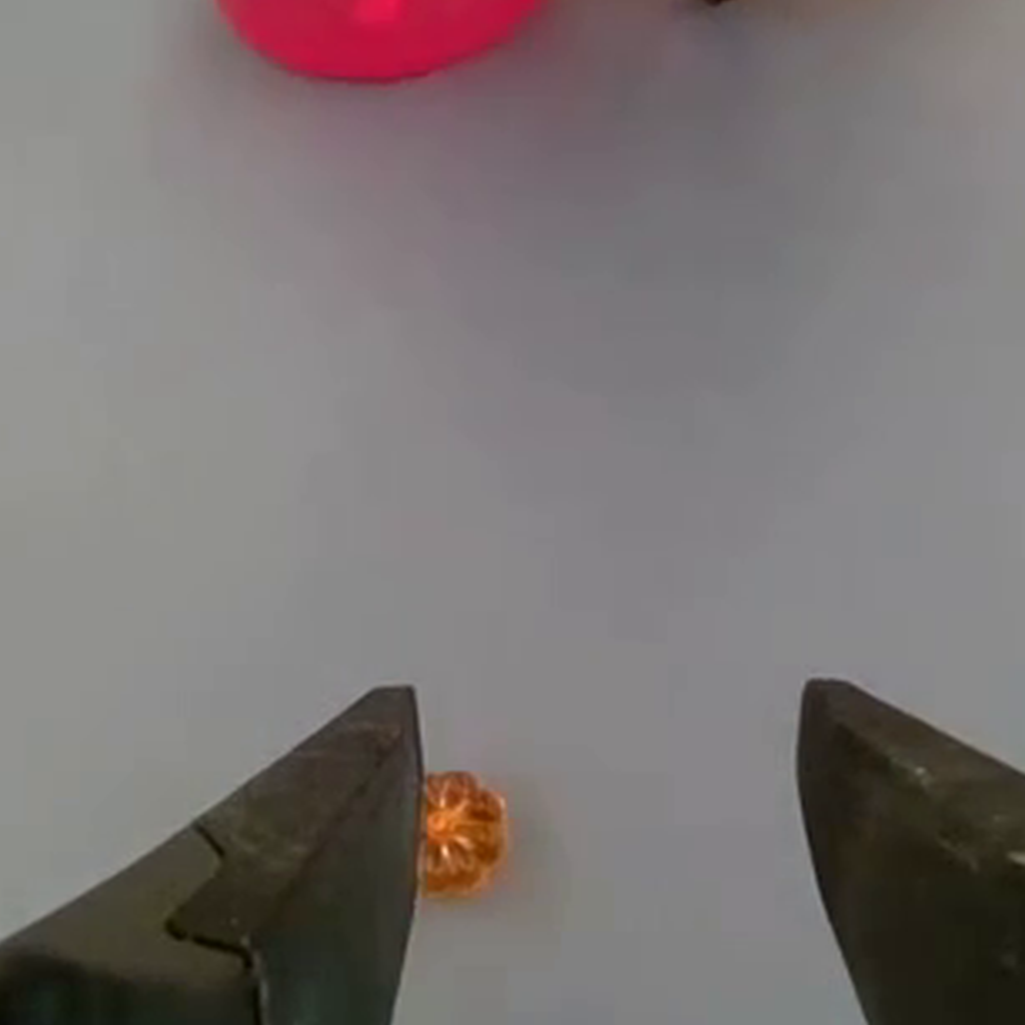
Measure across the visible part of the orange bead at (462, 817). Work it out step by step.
Physical size ≈ 2.2 cm
Edges: (462, 772), (462, 893)
Size in the image = 893 − 772 = 121 px
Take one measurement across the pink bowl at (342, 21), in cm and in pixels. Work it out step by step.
Physical size ≈ 7.7 cm
Edges: (232, 25), (519, 25)
Size in the image = 519 − 232 = 287 px
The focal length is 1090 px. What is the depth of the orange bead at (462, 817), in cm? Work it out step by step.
Depth = focal length × physical size ÷ size in the image = 1090 × 2.2 ÷ 121 = 19.8 cm
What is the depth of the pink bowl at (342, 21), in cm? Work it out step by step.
Depth = focal length × physical size ÷ size in the image = 1090 × 7.7 ÷ 287 = 29.2 cm
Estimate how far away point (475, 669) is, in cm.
22.1
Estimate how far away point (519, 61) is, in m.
0.298
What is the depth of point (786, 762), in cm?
20.8
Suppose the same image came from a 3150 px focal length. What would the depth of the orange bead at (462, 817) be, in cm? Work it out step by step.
Depth = focal length × physical size ÷ size in the image = 3150 × 2.2 ÷ 121 = 57.3 cm
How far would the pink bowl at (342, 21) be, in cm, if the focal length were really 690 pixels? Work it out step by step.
Depth = focal length × physical size ÷ size in the image = 690 × 7.7 ÷ 287 = 18.5 cm
